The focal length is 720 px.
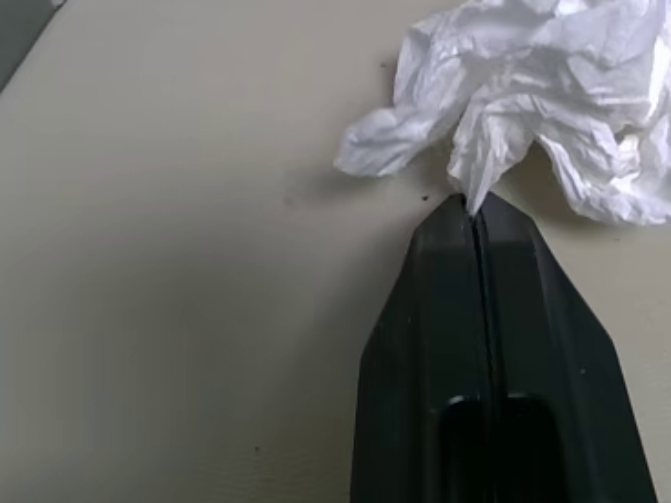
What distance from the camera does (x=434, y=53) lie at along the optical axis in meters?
0.119

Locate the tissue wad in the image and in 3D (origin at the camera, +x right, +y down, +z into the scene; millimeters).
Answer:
[606,102], at (42, -23, 107)

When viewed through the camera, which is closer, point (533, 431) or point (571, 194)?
point (533, 431)

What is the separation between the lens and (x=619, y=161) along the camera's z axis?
109 millimetres

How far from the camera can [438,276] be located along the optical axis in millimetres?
101

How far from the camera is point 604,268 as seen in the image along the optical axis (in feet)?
0.390

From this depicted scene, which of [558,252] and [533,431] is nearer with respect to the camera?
[533,431]

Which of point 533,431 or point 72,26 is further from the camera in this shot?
point 72,26

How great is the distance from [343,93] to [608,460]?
9.4 centimetres

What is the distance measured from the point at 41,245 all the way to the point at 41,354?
0.022 m

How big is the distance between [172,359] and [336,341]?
2.7 centimetres

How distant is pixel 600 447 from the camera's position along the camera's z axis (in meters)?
0.074

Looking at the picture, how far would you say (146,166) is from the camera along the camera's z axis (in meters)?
0.143

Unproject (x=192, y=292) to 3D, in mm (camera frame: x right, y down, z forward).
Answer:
(-24, 7, 129)

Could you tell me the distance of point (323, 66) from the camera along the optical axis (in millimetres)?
150

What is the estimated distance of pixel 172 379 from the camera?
0.399 feet

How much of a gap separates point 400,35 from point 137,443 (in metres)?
0.094

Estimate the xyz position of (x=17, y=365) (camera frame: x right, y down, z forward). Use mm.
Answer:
(-52, 18, 127)
